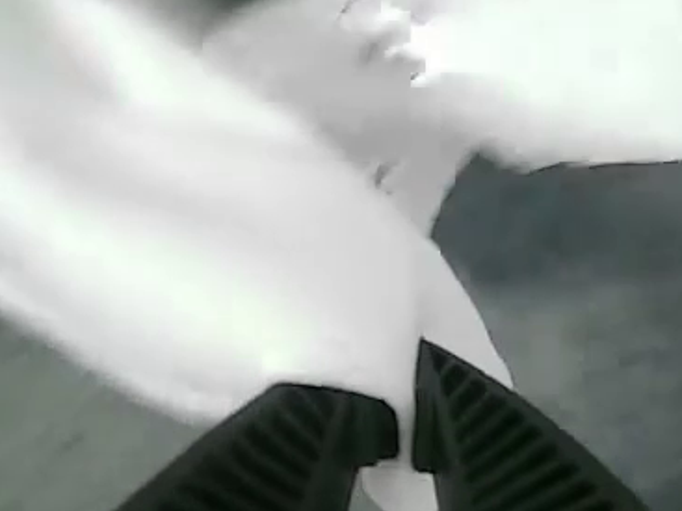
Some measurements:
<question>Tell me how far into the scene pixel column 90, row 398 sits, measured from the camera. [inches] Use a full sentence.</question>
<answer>The range from the camera to pixel column 90, row 398 is 10.9 inches.</answer>
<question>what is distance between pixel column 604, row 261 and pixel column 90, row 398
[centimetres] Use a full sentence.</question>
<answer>The actual distance between pixel column 604, row 261 and pixel column 90, row 398 is close to 17.1 centimetres.</answer>
